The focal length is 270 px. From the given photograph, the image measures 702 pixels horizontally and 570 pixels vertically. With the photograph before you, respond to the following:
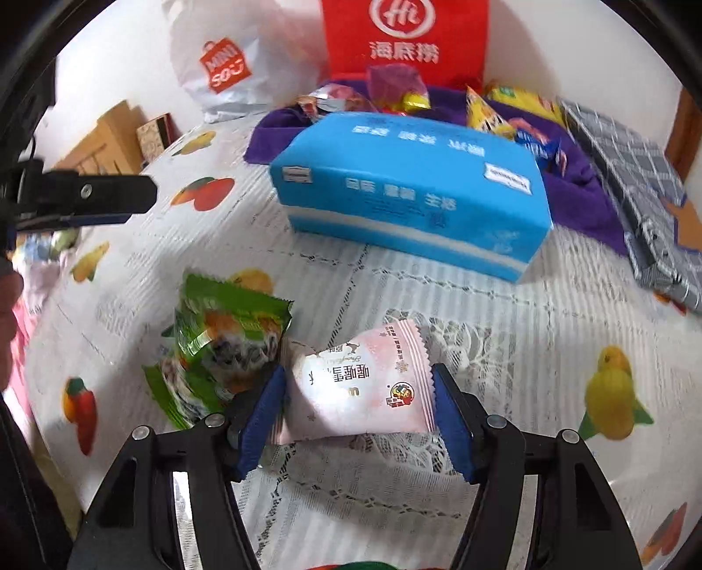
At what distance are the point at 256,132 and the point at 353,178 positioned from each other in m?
0.173

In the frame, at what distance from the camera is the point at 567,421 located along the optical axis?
9.7cm

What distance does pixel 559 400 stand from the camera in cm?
10.5

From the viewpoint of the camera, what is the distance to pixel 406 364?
105mm

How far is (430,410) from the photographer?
100 mm

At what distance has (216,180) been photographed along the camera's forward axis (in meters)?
0.235

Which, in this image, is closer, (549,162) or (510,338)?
(510,338)

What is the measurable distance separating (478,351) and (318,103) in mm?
259

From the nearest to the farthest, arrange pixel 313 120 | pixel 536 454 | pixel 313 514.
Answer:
pixel 536 454 < pixel 313 514 < pixel 313 120

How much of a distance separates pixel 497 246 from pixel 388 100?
21.2 centimetres

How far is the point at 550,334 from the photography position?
0.126m

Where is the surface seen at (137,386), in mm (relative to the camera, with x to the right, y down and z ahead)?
(-140, 56, 123)

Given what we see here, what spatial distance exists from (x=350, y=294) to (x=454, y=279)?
0.200ft

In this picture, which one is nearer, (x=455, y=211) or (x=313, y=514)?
(x=313, y=514)

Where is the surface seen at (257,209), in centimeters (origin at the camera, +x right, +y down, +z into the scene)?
(-8.0, -7.2, 19.9)

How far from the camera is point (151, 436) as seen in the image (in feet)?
0.191

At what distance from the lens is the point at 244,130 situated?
310 mm

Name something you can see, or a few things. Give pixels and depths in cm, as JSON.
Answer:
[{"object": "green snack packet", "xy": [220, 347], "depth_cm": 8.8}, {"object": "blue tissue pack", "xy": [413, 189], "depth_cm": 11.7}, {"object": "pink snack packet", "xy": [358, 386], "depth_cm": 10.1}]
